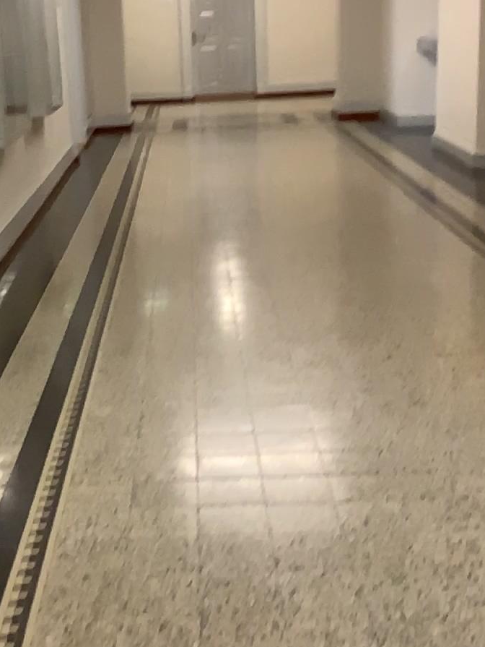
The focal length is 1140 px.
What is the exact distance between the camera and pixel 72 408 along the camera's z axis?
4274mm

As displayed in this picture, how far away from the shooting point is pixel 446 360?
4672mm

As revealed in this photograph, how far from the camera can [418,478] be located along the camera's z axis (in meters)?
3.55

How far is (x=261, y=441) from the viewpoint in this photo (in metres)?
3.90

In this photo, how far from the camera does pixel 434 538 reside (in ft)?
10.4

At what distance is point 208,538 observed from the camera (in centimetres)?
320

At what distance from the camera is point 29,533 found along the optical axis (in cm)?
325
